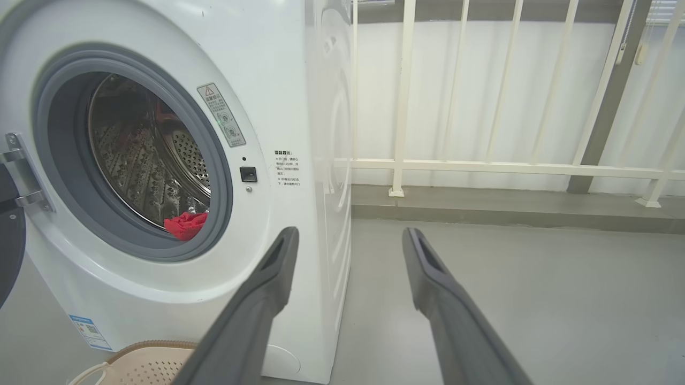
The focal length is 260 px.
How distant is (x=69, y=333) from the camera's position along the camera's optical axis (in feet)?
2.267

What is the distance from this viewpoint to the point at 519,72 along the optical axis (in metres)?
1.097

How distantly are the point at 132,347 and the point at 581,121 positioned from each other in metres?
1.804

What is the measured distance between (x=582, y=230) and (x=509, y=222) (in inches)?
12.49

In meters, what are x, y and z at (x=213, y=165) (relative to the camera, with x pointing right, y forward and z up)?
(-0.181, 0.370, 0.069)

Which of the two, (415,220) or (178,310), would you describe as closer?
(178,310)

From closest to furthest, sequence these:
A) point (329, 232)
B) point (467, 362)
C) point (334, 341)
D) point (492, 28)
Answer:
point (467, 362), point (329, 232), point (334, 341), point (492, 28)

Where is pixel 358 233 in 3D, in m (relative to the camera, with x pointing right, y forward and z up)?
(0.075, 1.145, -0.088)

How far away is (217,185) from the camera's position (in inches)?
15.10

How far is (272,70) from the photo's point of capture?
0.293 metres

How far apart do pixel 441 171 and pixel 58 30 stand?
1405 millimetres

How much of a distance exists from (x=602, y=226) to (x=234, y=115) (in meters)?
1.531

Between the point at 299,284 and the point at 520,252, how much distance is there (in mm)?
963

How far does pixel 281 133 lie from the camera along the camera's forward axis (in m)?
0.322

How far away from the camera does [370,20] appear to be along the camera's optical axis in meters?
1.097

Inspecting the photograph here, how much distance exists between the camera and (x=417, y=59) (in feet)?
3.750

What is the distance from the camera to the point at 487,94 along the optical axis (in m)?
1.157

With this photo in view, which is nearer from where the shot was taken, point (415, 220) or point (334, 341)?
point (334, 341)

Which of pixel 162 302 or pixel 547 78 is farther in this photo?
pixel 547 78

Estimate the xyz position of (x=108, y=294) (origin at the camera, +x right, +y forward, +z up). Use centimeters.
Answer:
(-46.4, 50.8, -16.1)

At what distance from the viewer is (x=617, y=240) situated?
3.421ft

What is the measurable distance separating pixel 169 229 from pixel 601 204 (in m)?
1.716

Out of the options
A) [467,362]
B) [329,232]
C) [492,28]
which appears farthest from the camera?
[492,28]
